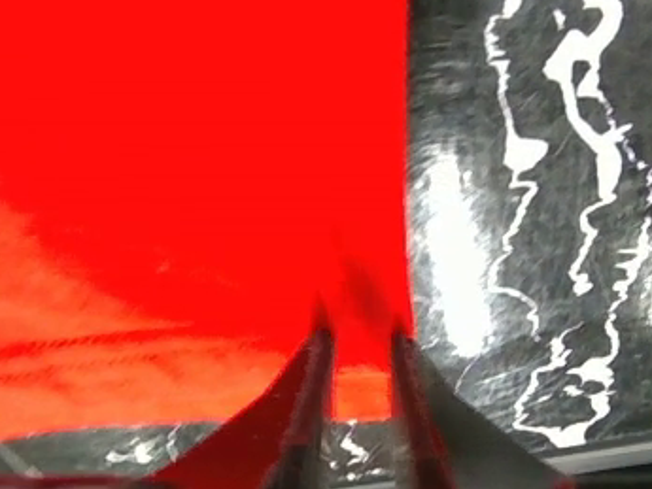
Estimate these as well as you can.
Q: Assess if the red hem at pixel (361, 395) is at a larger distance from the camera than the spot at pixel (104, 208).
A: Yes.
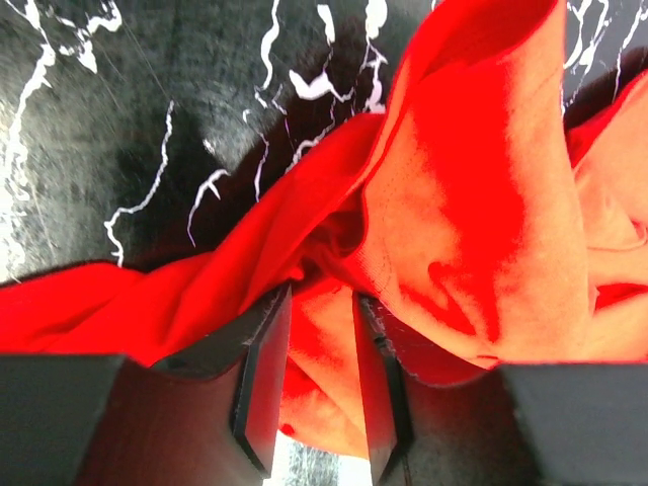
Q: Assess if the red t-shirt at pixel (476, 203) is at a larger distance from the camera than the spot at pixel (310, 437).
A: No.
